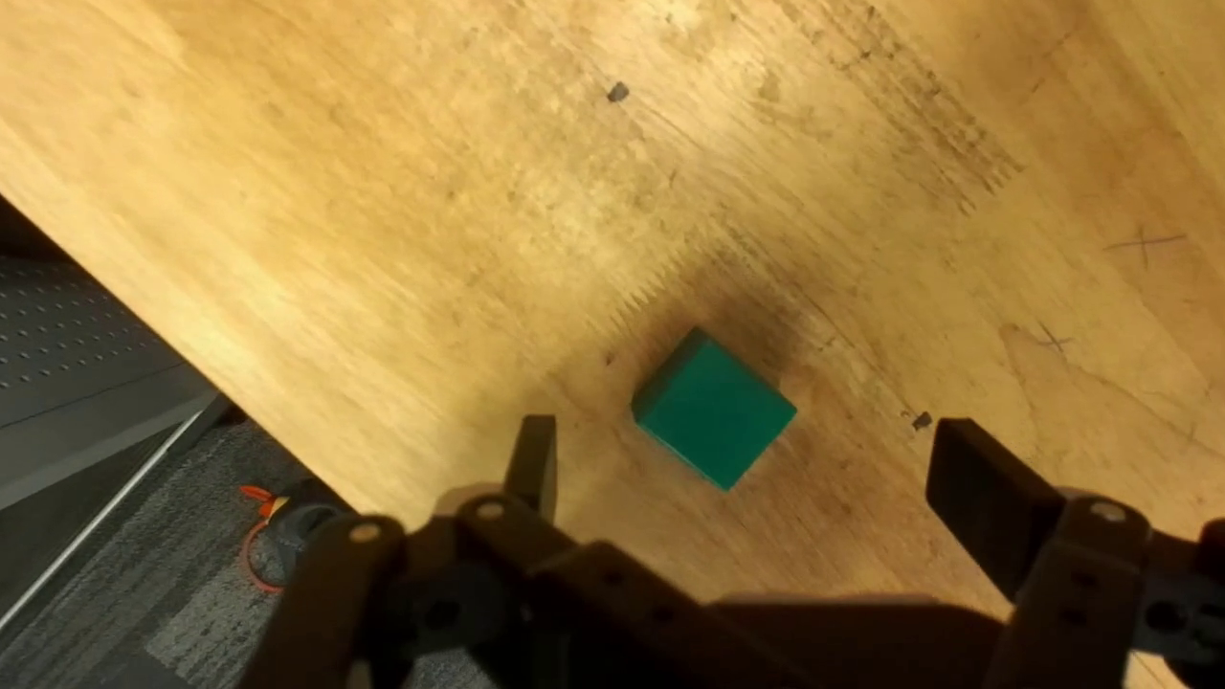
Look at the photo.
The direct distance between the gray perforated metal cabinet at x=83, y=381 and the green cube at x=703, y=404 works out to 0.775 metres.
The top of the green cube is 0.025 metres above the table.
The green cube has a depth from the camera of 0.194 metres.
